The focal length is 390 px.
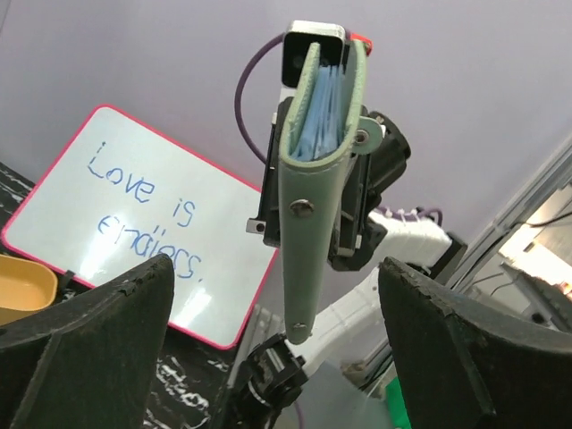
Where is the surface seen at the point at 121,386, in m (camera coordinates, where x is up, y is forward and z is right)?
(-0.045, 0.100, -0.043)

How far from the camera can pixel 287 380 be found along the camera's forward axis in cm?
54.4

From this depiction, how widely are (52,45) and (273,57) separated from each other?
1.454 ft

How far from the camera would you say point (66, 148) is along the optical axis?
65.6cm

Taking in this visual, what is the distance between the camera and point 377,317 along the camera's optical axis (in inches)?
22.82

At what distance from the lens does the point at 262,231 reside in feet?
0.892

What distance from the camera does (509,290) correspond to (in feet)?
2.738

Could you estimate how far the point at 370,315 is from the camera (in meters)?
0.571

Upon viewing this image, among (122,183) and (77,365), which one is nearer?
(77,365)

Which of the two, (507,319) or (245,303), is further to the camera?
(245,303)

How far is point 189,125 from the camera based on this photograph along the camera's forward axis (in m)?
0.769

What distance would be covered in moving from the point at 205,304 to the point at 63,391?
62.5cm

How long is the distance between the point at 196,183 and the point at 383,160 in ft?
1.495

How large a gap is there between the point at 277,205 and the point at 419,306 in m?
0.161

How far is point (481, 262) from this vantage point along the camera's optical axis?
2.518 ft

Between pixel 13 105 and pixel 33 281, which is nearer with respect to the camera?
pixel 33 281

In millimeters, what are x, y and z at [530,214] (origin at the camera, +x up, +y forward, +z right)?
(1, 730, 462)
